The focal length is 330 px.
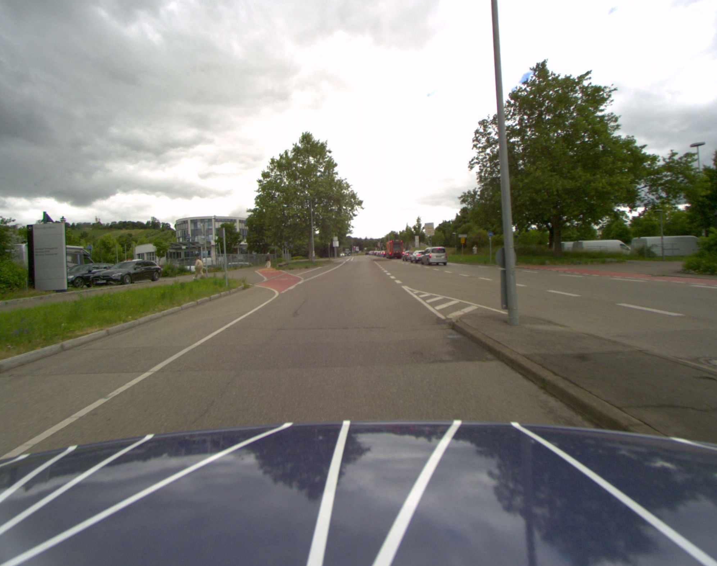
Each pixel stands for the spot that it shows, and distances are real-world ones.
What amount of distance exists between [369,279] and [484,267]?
1207cm

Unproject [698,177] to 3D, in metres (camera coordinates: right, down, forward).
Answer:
(24.56, -7.70, 24.16)

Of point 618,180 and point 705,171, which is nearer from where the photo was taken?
point 618,180

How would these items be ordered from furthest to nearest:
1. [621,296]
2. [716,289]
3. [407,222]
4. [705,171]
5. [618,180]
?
1. [407,222]
2. [705,171]
3. [618,180]
4. [716,289]
5. [621,296]

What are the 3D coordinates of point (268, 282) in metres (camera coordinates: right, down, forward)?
(-5.68, -0.06, 20.36)

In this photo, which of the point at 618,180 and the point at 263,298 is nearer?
the point at 263,298

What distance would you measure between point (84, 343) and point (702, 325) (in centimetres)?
1231

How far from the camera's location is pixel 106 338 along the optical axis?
6690 mm

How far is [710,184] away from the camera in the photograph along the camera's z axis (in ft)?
79.2

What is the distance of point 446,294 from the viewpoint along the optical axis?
12711 mm

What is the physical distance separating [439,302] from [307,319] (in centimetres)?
456

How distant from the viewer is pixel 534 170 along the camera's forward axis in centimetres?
2422

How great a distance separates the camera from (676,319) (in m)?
7.69

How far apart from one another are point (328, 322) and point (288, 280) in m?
14.1

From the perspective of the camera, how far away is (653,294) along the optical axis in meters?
11.2

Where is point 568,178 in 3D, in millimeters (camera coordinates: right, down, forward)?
(16650, -8419, 26208)

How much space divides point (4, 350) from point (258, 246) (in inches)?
2084

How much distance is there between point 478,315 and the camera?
8.64 m

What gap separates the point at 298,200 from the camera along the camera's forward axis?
39311 millimetres

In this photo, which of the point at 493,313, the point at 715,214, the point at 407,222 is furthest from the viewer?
the point at 407,222

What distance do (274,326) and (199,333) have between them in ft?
5.40

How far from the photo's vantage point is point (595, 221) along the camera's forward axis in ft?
104
